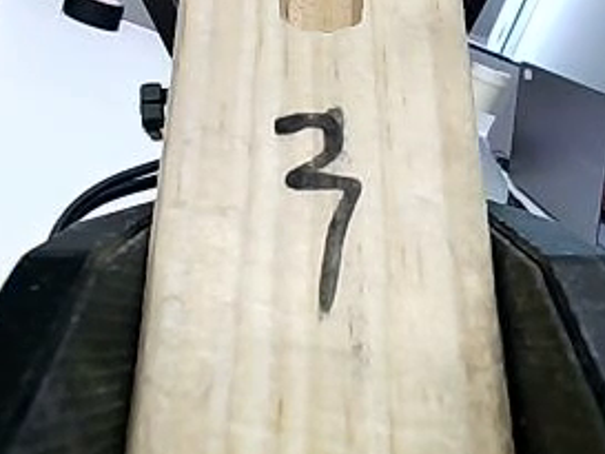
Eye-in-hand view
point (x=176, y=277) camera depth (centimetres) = 7
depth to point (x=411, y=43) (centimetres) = 9
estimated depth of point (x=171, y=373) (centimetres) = 7
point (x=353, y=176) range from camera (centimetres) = 8
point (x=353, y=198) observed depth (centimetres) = 8
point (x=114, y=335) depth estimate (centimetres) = 7
